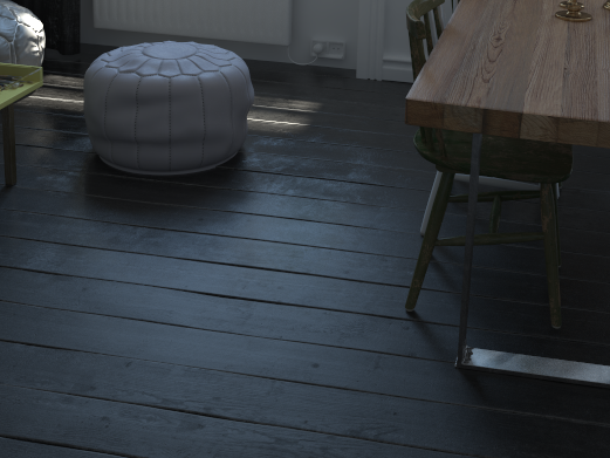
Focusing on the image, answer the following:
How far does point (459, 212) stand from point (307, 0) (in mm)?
1810

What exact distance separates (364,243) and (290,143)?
888 millimetres

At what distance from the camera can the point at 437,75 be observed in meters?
2.46

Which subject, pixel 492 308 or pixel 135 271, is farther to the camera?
pixel 135 271

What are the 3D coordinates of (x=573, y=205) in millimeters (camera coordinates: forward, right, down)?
(3543, 923, -72)

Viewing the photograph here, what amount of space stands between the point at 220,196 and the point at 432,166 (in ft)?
2.64

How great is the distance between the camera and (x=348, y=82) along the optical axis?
4765 mm

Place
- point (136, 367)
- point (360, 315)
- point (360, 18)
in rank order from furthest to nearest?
point (360, 18), point (360, 315), point (136, 367)

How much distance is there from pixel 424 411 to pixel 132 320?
832 mm

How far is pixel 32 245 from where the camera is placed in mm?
3249

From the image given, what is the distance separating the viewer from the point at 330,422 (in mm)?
2461

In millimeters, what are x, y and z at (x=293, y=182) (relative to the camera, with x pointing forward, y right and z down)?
(3697, -41, -165)

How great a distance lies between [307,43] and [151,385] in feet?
8.88

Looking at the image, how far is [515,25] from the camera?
2.95m

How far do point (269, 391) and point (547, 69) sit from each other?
3.37ft

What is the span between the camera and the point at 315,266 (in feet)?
10.3

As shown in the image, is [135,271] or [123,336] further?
[135,271]

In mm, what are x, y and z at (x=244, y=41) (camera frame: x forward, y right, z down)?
(4950, -299, -892)

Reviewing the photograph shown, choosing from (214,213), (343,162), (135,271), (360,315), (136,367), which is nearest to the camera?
(136,367)

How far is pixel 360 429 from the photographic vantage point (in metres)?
2.44

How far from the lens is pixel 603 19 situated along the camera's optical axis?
10.0 ft

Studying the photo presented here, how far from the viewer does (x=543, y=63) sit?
259cm

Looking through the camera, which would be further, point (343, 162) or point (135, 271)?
point (343, 162)
